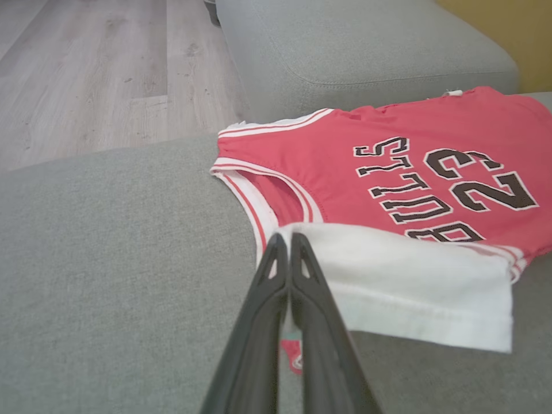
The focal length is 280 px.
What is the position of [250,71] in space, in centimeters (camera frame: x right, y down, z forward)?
(-6.3, -33.8, 71.4)

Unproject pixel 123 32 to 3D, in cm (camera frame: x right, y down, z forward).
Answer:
(-75.0, -86.3, 141.7)

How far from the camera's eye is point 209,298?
20.3 cm

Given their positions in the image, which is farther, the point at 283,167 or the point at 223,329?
the point at 283,167

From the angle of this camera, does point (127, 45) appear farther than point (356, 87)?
Yes

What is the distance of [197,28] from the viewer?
147.1cm

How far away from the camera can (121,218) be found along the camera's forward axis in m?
0.26

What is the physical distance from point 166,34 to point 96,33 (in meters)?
0.34

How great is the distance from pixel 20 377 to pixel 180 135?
829mm

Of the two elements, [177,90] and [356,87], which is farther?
[177,90]

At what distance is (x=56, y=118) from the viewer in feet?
3.17

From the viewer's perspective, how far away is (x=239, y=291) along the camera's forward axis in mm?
206

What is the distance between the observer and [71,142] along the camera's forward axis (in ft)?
2.92

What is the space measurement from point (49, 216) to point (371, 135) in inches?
13.46

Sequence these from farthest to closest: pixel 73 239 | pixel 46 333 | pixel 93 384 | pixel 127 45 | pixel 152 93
pixel 127 45
pixel 152 93
pixel 73 239
pixel 46 333
pixel 93 384

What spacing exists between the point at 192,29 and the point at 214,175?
1.50 m

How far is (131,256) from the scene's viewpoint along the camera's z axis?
0.747 ft

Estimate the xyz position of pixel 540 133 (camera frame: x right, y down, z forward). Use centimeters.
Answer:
(32.7, -9.2, 32.7)

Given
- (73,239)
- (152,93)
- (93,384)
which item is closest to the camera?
(93,384)

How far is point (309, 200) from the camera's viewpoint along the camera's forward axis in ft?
0.83

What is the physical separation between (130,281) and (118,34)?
162.4 cm

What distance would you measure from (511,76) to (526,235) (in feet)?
1.90

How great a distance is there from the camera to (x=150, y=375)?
0.565 feet
